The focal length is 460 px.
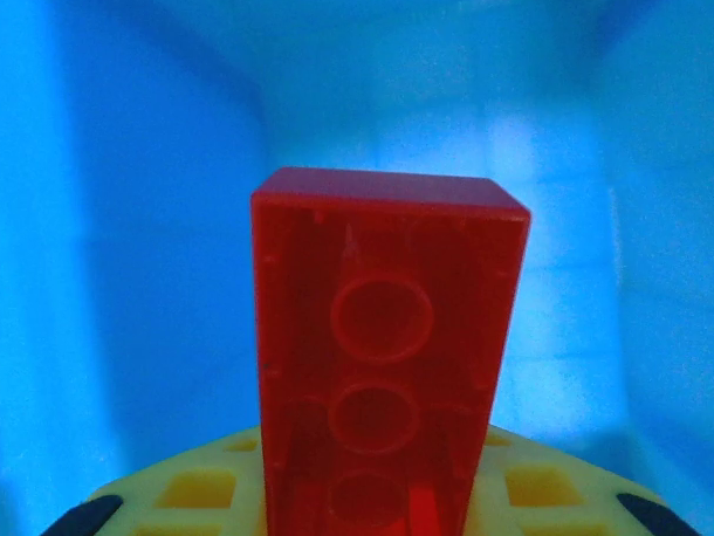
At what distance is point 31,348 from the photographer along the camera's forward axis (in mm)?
201

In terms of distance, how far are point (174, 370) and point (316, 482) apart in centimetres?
6.5

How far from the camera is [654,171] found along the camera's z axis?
13.4 centimetres

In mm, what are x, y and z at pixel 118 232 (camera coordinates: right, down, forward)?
(-51, -8, 98)

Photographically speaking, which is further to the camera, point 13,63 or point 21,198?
point 21,198

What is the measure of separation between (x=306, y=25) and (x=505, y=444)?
0.159 m

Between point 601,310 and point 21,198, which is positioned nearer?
point 601,310

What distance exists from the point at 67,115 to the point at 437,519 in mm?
95

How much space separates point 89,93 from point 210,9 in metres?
0.070

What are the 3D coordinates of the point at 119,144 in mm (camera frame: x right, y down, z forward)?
(-52, -27, 100)

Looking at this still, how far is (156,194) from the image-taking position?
0.112 m

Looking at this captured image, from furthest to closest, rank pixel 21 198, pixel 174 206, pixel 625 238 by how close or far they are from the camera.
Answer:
pixel 21 198 → pixel 625 238 → pixel 174 206

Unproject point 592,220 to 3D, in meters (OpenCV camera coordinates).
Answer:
(0.088, -0.018, 0.169)

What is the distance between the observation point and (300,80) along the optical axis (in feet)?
0.592

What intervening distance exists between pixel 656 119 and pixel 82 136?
0.476ft

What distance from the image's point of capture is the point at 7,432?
20.6 centimetres

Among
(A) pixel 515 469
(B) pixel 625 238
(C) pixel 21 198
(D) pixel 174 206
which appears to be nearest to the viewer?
(A) pixel 515 469

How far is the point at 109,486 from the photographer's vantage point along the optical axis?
6.5 cm

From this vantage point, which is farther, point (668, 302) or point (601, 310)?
point (601, 310)

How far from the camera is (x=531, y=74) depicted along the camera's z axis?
17.0 cm

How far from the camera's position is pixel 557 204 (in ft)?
0.563

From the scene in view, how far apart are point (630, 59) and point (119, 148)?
14.4cm

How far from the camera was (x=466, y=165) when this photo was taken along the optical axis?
175 millimetres
